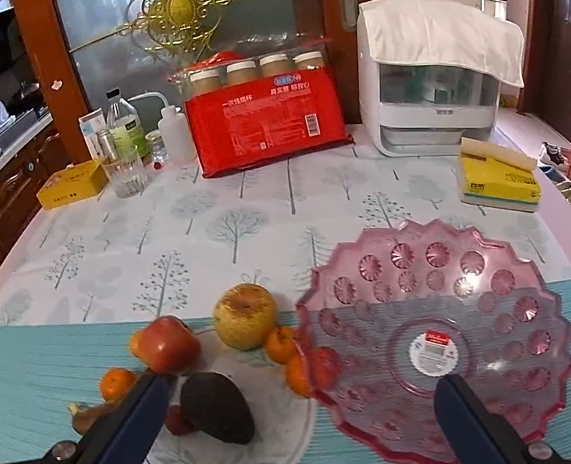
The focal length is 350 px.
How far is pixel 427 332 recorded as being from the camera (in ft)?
1.140

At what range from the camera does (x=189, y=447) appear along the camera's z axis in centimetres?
28.8

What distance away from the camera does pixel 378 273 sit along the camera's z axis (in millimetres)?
378

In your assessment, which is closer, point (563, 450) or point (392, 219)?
point (563, 450)

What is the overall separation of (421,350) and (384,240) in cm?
13.0

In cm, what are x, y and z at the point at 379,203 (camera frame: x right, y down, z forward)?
(14.6, -4.6, 53.3)

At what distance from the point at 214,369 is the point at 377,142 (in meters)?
0.483

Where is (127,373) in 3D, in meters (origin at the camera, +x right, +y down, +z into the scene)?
(-0.175, 0.149, 0.330)

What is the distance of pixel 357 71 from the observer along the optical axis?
0.700 m

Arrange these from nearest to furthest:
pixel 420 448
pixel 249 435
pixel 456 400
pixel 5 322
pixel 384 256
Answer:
pixel 456 400 → pixel 420 448 → pixel 249 435 → pixel 384 256 → pixel 5 322

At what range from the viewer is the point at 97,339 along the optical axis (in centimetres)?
40.4

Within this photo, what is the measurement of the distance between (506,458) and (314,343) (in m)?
0.245

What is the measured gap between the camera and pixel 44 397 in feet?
1.116

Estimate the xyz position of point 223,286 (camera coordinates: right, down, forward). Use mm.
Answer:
(-81, 70, 447)

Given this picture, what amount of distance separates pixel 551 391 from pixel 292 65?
649mm

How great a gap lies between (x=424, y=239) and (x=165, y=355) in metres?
0.313

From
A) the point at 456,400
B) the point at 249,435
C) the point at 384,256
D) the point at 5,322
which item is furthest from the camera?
the point at 5,322

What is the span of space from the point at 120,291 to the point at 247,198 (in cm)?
25.9

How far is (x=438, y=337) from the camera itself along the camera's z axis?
1.111ft

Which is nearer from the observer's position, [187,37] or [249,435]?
[249,435]

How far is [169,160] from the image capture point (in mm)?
762

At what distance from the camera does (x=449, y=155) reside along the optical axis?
625 mm

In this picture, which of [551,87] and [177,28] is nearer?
[177,28]
